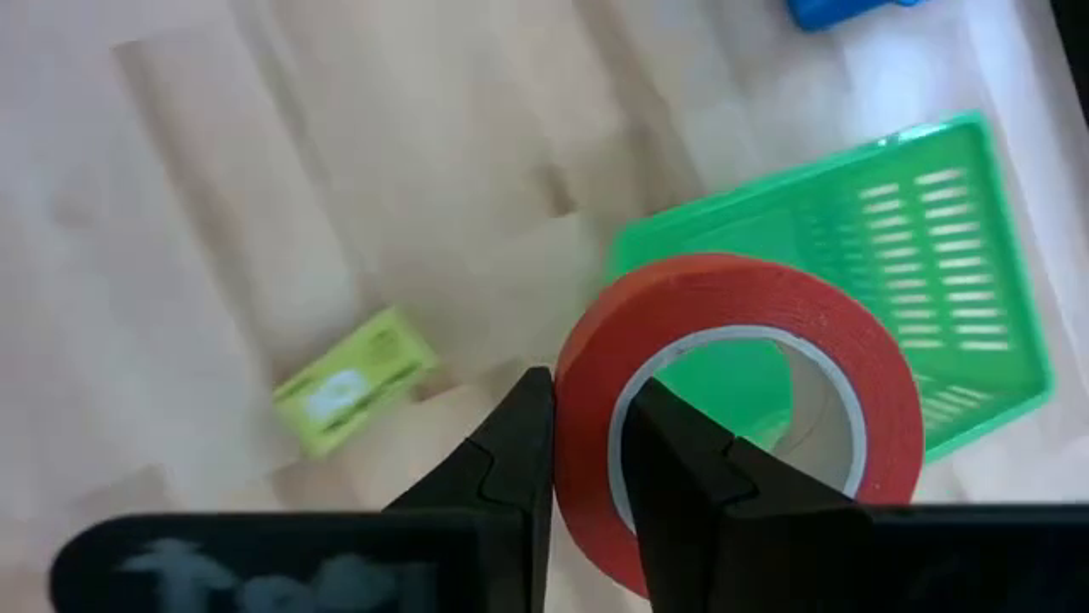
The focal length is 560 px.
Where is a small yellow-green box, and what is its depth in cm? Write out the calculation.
Pixel: (380, 360)
Edge pixels: (291, 428), (417, 335)
Span in the image = sqrt((417 - 291)^2 + (428 - 335)^2) = 157 px
True span ≈ 5.3 cm
Depth = focal length * true span / span in the image = 560 * 5.3 / 157 = 18.9 cm
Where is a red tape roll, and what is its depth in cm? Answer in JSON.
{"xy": [693, 295], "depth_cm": 9.3}
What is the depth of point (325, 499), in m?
0.201
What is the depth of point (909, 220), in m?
0.227
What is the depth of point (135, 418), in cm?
18.8
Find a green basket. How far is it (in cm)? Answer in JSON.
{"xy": [882, 218], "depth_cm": 23.5}
